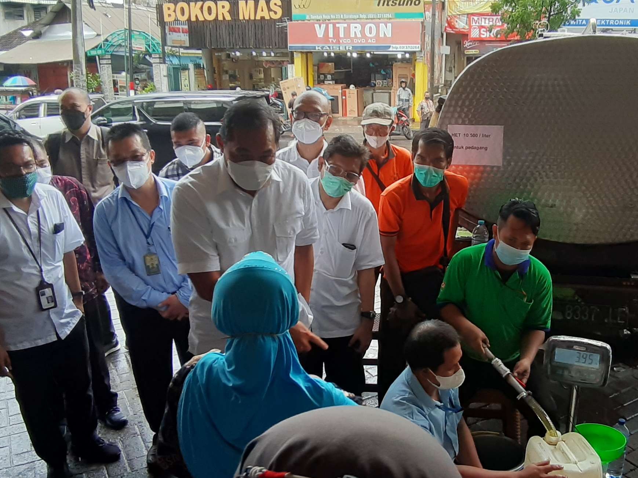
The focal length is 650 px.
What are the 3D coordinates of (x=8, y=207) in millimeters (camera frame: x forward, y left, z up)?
(3114, 1411, 143)

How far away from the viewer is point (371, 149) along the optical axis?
462 cm

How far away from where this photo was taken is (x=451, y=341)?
223cm

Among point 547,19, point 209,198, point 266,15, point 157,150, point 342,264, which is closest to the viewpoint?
point 209,198

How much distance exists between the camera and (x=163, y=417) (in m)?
1.98

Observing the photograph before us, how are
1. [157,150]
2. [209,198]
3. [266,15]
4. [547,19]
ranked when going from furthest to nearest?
[266,15] → [547,19] → [157,150] → [209,198]

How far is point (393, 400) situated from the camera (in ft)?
7.50

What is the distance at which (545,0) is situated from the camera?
16.3 m

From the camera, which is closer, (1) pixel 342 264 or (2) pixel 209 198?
(2) pixel 209 198

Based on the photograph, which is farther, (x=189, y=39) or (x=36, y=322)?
(x=189, y=39)

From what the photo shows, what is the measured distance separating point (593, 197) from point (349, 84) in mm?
20628

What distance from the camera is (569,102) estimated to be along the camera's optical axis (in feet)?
11.6

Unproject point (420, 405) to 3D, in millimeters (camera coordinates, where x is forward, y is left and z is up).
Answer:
(2264, -362, -593)

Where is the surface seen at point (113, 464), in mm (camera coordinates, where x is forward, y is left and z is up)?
(3604, 1100, -1223)

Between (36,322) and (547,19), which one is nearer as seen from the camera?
(36,322)

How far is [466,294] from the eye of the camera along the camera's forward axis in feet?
10.1

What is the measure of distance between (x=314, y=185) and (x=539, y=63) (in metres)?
1.44

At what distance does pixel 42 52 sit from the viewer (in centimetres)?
2392

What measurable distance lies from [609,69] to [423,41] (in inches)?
730

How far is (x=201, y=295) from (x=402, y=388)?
1.00 meters

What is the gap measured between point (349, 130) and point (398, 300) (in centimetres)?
1798

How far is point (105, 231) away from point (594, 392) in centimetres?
321

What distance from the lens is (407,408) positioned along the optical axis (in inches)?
88.1
